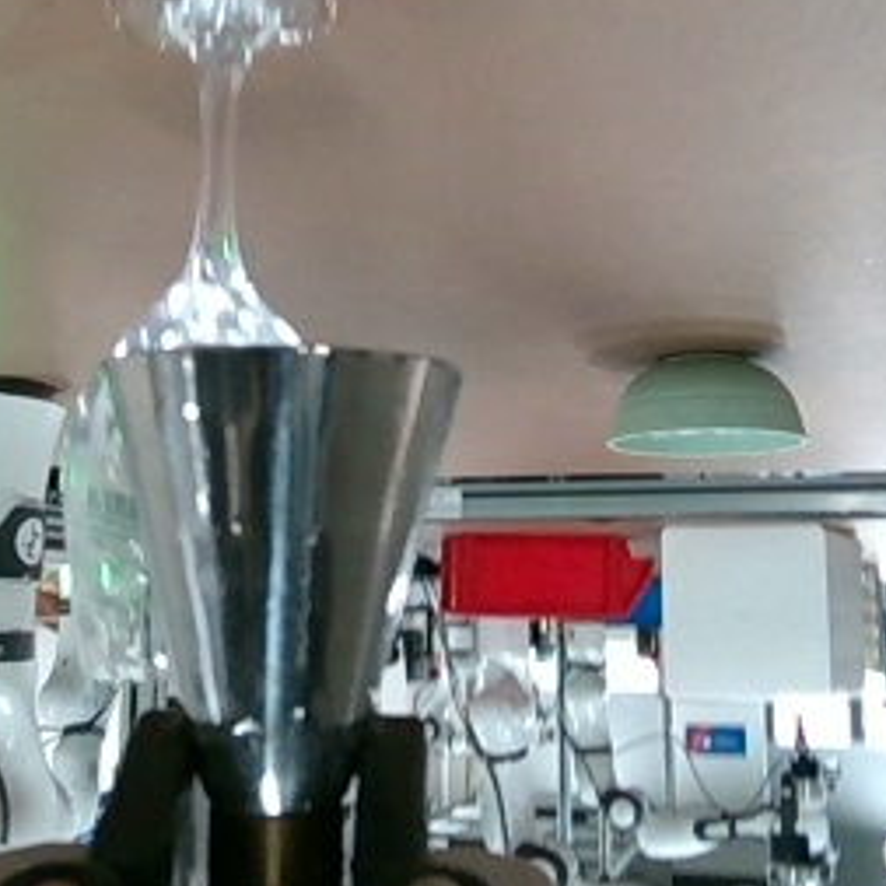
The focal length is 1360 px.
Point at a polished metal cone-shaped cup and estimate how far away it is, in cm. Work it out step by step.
Position in the image: (285, 464)
Endpoints: (281, 348), (281, 814)
Apparent size = 814 − 348 = 466 px
Physical size ≈ 4.9 cm
Depth = focal length × physical size / apparent size = 1360 × 4.9 / 466 = 14.3 cm
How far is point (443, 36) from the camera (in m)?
0.430
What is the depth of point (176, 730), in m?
0.152
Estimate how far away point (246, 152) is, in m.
0.534
